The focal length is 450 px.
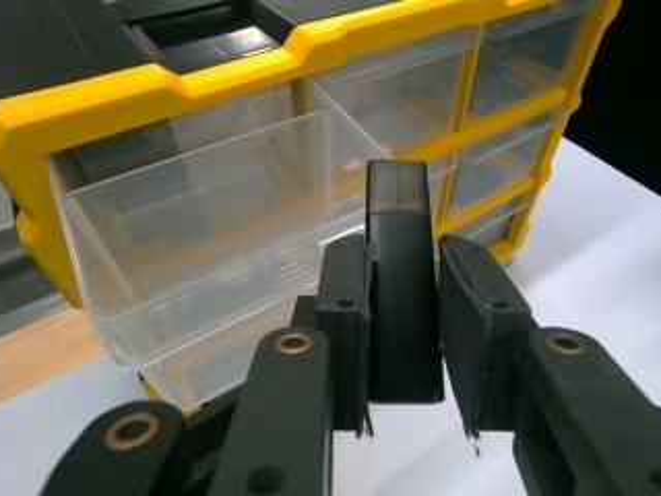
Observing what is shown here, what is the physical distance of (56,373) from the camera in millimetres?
464

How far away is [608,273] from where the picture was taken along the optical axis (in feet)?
1.625

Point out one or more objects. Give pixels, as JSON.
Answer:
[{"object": "black block", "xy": [403, 280]}]

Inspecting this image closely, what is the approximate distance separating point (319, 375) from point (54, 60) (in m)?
0.195

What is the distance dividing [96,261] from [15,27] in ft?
0.424

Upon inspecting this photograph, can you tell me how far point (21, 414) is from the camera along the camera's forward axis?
1.364ft

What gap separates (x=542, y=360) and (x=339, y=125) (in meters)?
0.156

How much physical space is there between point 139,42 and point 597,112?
46.82 inches

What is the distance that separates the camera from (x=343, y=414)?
0.078 m

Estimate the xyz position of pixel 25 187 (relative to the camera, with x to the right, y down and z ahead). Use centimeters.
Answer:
(-11.6, -2.3, 17.7)

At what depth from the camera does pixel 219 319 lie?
14.1cm

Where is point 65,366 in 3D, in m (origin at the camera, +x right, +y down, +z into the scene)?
(-0.268, 0.120, 0.468)

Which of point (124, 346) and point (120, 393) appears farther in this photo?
point (120, 393)

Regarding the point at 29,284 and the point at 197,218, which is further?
the point at 29,284

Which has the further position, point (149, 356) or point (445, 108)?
point (445, 108)

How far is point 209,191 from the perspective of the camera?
7.97 inches

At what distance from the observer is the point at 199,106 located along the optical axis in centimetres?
19.4

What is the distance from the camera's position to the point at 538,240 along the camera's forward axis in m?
0.532
